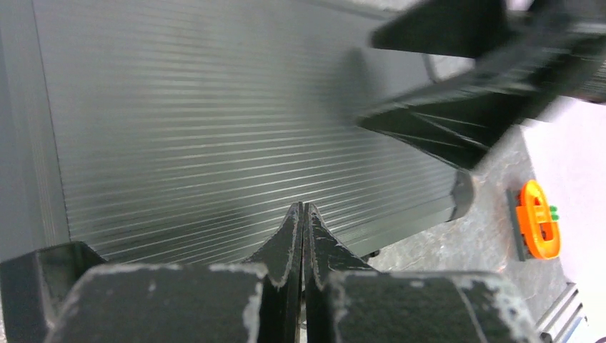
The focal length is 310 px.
The camera sees the surface at column 194, row 219 at a depth of 5.9 in.
The camera sees the surface at column 584, row 167 at a depth of 24.3 in.
The camera sees the surface at column 135, row 221 at a depth of 5.3 in.
The camera sees the surface at column 339, row 60 at a depth of 9.2 in.
The camera sees the surface at column 265, row 255 at a depth of 3.3 in.
The camera sees the surface at column 131, row 204 at a depth of 5.3 in.
